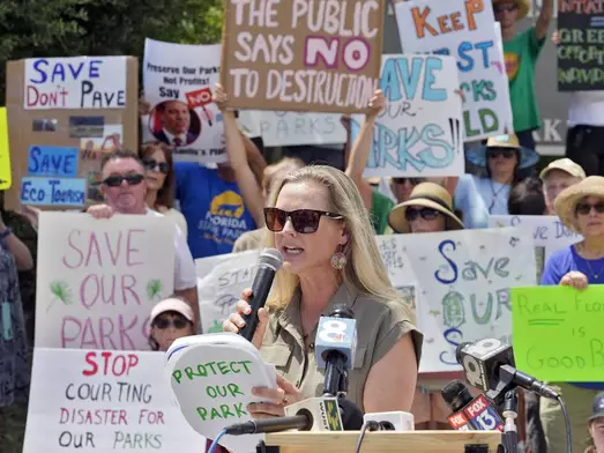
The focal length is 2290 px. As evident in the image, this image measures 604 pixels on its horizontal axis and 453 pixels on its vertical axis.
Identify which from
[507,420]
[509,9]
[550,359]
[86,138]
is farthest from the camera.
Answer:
[509,9]

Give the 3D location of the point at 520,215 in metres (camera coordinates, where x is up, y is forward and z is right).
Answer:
(0.06, 12.92, 1.23)

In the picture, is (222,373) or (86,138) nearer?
(222,373)

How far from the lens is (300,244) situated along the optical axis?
610 centimetres

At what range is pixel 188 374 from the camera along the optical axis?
496cm

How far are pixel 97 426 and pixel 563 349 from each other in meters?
2.43

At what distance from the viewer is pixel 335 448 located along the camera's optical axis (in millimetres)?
4490

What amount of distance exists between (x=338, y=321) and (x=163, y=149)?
8101mm

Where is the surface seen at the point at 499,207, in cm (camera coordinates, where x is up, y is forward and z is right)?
(11, 1378, 119)

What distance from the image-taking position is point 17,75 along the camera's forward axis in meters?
13.5

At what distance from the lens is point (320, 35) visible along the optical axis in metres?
13.1

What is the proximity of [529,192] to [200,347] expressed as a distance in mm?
8606

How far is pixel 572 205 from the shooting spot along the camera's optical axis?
1152 cm

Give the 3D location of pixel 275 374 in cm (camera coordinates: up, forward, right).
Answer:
(-33, 513, -6)

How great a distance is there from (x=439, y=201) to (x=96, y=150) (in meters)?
2.09

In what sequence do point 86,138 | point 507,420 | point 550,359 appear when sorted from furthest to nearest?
point 86,138 → point 550,359 → point 507,420

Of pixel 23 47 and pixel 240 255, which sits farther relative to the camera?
pixel 23 47

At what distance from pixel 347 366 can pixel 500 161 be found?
9126 millimetres

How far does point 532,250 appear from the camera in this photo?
40.1ft

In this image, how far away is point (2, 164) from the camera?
514 inches

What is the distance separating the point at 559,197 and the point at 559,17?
227 inches

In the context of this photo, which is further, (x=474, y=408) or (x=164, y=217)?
(x=164, y=217)

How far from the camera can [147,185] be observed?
42.5 feet
